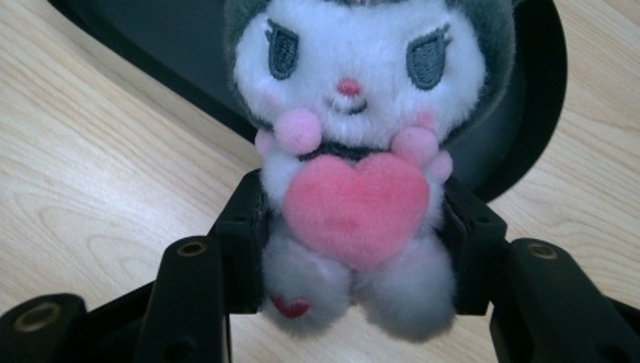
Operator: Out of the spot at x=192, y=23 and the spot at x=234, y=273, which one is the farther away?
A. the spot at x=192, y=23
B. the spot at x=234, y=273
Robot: A
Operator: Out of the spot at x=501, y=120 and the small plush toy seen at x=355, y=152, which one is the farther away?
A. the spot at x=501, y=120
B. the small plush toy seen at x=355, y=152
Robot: A
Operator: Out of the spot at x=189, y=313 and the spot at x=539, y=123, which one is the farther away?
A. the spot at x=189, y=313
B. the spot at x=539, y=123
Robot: B
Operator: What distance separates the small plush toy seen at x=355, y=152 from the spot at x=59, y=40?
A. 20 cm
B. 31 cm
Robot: A
